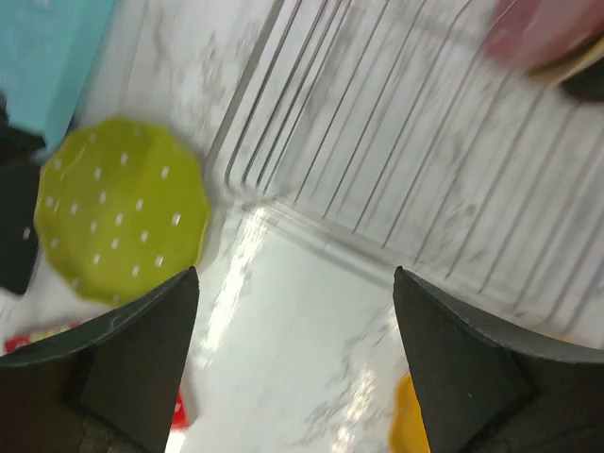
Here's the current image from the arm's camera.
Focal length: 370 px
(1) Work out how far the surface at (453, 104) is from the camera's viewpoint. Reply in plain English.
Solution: Roughly 33.9 centimeters from the viewpoint.
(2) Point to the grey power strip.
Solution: I don't see the grey power strip anywhere in the frame.
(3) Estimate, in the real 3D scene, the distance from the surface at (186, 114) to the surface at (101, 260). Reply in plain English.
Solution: Just about 17.9 centimeters.
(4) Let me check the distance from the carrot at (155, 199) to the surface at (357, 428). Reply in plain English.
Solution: The camera can't see the carrot from here.
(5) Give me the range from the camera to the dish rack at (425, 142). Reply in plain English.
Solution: The depth is 34.4 centimeters.
